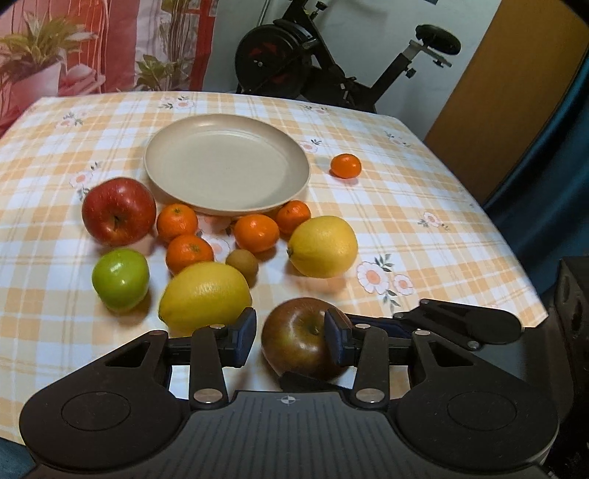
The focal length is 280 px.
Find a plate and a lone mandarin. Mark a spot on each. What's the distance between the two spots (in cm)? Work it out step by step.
Plate: at (226, 173), depth: about 30.8 cm
Lone mandarin: at (345, 166), depth: about 35.5 cm
Difference across the image: about 15.0 cm
Depth difference = 35.5 - 30.8 = 4.7 cm
Distance = sqrt(difference across the image^2 + depth difference^2) = sqrt(15.0^2 + 4.7^2) = 15.7 cm
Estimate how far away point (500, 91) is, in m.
0.55
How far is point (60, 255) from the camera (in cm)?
19.3
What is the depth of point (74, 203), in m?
0.23
